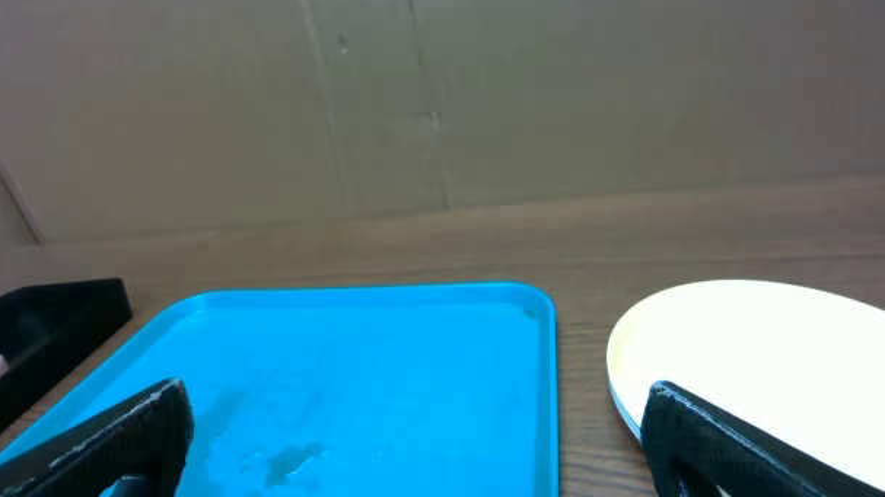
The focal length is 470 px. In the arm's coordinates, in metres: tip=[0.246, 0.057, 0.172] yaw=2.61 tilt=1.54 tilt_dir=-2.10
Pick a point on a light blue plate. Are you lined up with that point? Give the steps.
Light blue plate: pixel (375, 389)
Going straight down, the gripper lands: below the picture
Gap right in the picture ≈ -0.070 m
Gap up in the picture ≈ 0.205 m
Picture right, in the arm's axes = (cos(yaw), sin(yaw)) = (cos(2.61), sin(2.61)) = (-0.862, 0.507)
Picture up, in the arm's axes = (-sin(yaw), cos(yaw)) = (-0.507, -0.862)
Move = gap right · picture right + gap up · picture up = -0.070 · (-0.862, 0.507) + 0.205 · (-0.507, -0.862) = (-0.044, -0.212) m
New position = tip + move = (0.246, 0.057) + (-0.044, -0.212) = (0.202, -0.155) m
Length of the move = √((-0.044)² + (-0.212)²) = 0.217 m
Lined up (within 0.02 m)? 0.217 ≥ 0.02, so no
